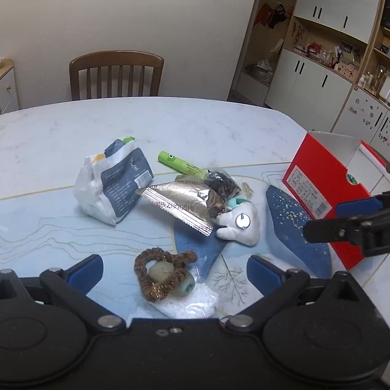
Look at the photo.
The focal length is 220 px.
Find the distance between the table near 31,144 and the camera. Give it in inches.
12.6

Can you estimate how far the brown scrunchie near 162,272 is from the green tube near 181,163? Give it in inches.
7.4

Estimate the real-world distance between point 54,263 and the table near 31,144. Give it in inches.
10.1

